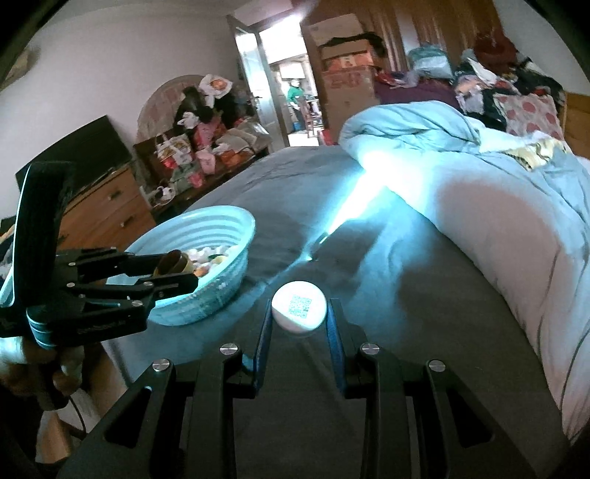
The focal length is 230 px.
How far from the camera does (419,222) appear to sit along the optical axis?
1.693ft

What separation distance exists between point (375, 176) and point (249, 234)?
1.899 ft

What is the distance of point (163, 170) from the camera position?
1440 mm

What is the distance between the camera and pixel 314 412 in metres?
0.239

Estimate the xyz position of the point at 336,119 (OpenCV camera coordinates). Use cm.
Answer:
(32.4, -100.4, 152.8)

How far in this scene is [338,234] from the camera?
54.0 centimetres

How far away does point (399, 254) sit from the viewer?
44.4cm

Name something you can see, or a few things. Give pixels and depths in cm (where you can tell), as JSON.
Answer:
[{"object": "white cap", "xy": [299, 308]}, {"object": "grey bedspread", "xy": [406, 295], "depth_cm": 35.9}, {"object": "yellow cap", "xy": [176, 262], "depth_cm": 18.8}]

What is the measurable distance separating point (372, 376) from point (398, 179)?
0.689m

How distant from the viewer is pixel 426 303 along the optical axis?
334 millimetres

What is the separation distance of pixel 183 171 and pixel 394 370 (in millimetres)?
1810

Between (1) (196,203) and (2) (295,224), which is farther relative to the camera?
(1) (196,203)

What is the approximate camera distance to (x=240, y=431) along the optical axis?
8.86 inches

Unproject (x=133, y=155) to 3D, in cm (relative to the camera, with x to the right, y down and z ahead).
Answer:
(-123.0, -72.1, 130.5)

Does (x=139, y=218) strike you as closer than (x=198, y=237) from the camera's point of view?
No

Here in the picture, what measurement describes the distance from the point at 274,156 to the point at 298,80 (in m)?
4.009

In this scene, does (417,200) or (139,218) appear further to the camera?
(139,218)

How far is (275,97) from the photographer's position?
2538 mm
